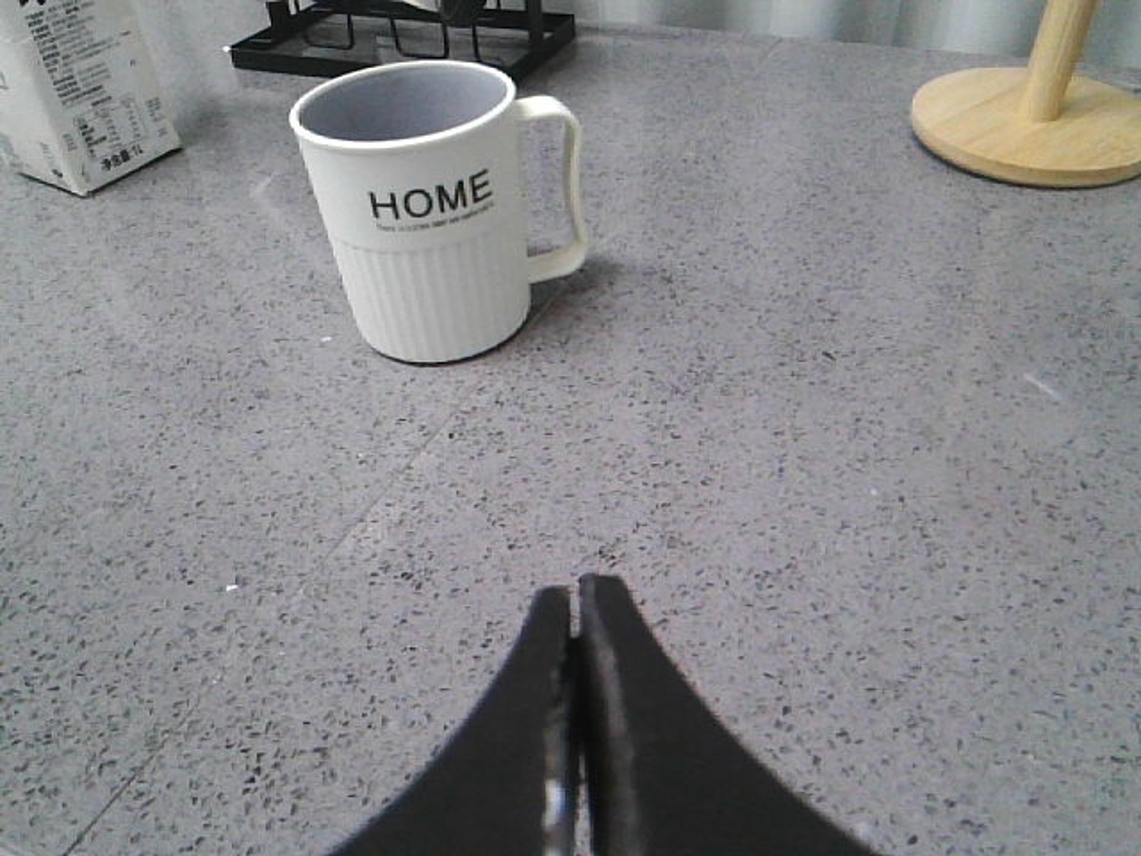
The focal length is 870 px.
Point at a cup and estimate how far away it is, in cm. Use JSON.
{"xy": [410, 143], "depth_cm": 28.0}
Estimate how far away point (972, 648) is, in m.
0.24
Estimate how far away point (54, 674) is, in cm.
25.3
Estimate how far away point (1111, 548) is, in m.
0.26
